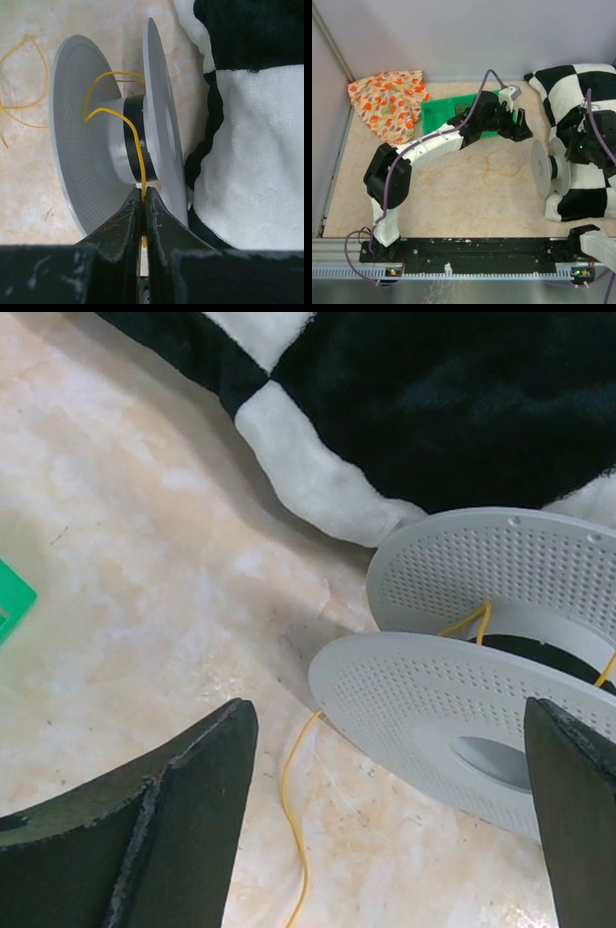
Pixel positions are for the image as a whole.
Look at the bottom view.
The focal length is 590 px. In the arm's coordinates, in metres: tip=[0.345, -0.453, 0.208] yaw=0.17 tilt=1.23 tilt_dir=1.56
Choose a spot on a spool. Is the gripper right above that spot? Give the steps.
Spool: at (441, 685)
Going straight down, the gripper lands at: (227, 772)
Gap right in the picture ≈ 0.050 m
Gap up in the picture ≈ 0.024 m
Picture right, in the arm's axes = (cos(yaw), sin(yaw)) = (cos(0.17), sin(0.17)) = (0.986, 0.169)
Picture up, in the arm's axes = (-sin(yaw), cos(yaw)) = (-0.169, 0.986)
Move = gap right × picture right + gap up × picture up = 0.050 × (0.986, 0.169) + 0.024 × (-0.169, 0.986) = (0.045, 0.032) m
New position = tip + move = (0.345, -0.453) + (0.045, 0.032) = (0.390, -0.421) m
Length of the move = √(0.045² + 0.032²) = 0.055 m
Lined up (within 0.02 m)? 0.055 ≥ 0.02, so no
